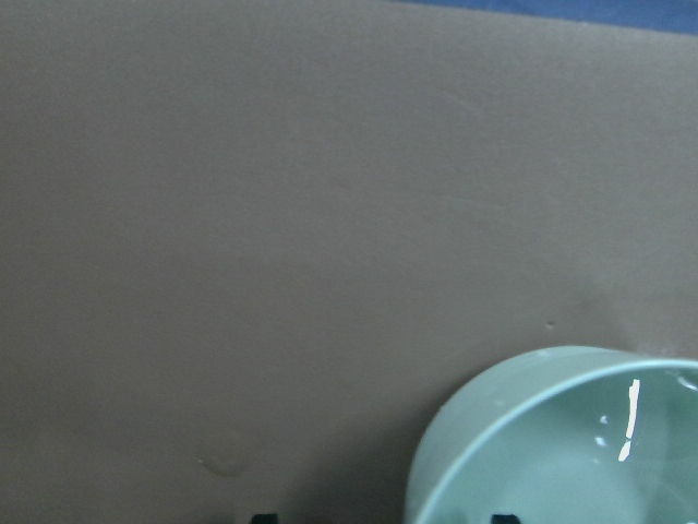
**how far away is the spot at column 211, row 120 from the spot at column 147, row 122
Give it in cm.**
1.7

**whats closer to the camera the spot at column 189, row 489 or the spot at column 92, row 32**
spot at column 92, row 32

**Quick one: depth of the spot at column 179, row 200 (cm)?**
14.5

